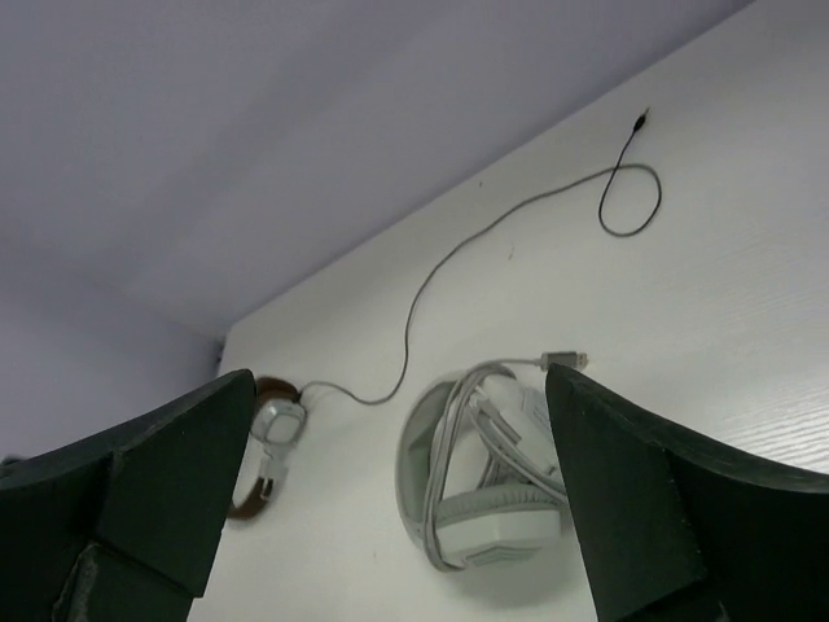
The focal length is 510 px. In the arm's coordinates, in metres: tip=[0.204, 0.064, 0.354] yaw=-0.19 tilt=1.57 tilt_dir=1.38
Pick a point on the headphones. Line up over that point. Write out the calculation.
Headphones: pixel (501, 521)
Going straight down, the gripper lands at: (723, 586)
Gap right in the picture: about -0.112 m
Gap up in the picture: about 0.045 m
Picture right, in the arm's axes = (cos(yaw), sin(yaw)) = (cos(-0.19), sin(-0.19)) = (0.982, -0.189)
Picture up, in the arm's axes = (-sin(yaw), cos(yaw)) = (0.189, 0.982)
Move = gap right * picture right + gap up * picture up = -0.112 * (0.982, -0.189) + 0.045 * (0.189, 0.982) = (-0.101, 0.065) m
Goal = tip + move = (0.204, 0.064) + (-0.101, 0.065) = (0.103, 0.129) m
Distance to move = sqrt((-0.101)^2 + 0.065^2) = 0.120 m
Already lined up (within 0.02 m)? 0.120 >= 0.02, so no
